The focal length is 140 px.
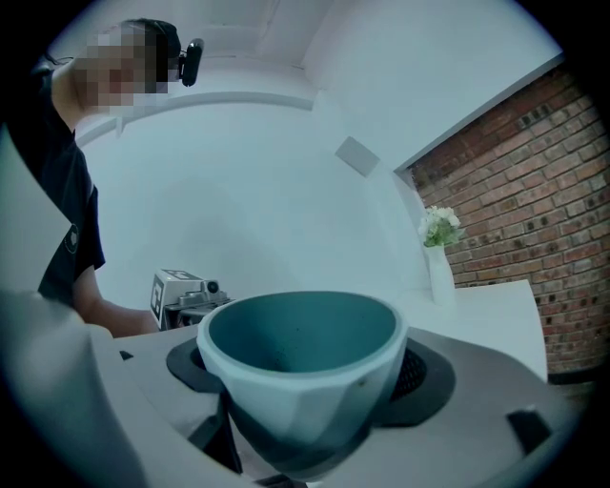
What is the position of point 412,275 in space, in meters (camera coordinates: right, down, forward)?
(0.532, 0.158, 0.609)

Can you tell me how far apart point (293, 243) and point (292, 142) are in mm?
525

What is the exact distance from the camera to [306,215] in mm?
568

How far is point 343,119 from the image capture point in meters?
0.658

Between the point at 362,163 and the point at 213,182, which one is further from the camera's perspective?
the point at 362,163

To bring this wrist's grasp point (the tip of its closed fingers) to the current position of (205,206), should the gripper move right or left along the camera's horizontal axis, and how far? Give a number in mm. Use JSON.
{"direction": "left", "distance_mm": 346}

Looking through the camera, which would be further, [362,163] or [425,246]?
[362,163]

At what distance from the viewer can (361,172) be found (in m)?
0.730

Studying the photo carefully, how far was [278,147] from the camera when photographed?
60.3 cm

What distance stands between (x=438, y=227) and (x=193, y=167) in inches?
36.32

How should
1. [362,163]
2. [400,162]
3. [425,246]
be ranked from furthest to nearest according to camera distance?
[362,163] > [400,162] > [425,246]

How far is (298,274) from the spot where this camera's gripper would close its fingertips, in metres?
0.404

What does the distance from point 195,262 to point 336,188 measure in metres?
0.658

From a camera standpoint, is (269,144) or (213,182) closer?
(213,182)

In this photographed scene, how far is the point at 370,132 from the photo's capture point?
2.143ft

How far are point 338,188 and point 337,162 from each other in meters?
0.177

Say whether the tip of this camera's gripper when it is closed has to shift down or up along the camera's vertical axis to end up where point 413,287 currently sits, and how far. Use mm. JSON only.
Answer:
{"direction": "down", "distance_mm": 165}

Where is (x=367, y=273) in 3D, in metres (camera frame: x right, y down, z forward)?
(0.281, 0.130, 0.611)

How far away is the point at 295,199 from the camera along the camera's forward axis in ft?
1.865

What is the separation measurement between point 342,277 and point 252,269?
0.348 m

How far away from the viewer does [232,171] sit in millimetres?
503

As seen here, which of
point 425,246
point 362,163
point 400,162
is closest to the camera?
point 425,246

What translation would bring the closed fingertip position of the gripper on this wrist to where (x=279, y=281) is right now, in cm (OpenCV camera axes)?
(-7.9, 7.5, 37.2)

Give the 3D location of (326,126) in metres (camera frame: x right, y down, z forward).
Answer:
(0.129, -0.704, 0.713)

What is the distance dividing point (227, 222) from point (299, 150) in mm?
496

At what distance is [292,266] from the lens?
0.505 m

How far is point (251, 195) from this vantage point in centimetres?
50.9
